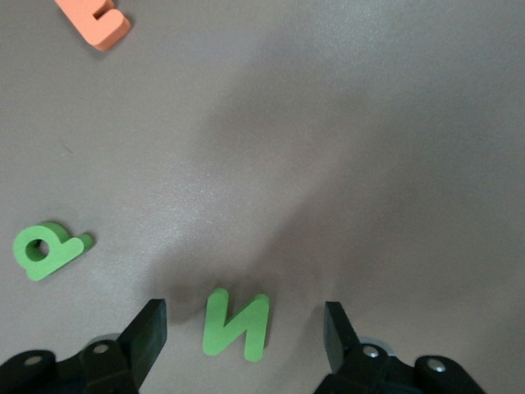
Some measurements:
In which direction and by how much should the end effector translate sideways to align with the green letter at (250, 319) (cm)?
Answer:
It comes to 0.3 centimeters to the right.
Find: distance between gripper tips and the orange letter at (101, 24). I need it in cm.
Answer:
15.6 centimeters from the fingertips.
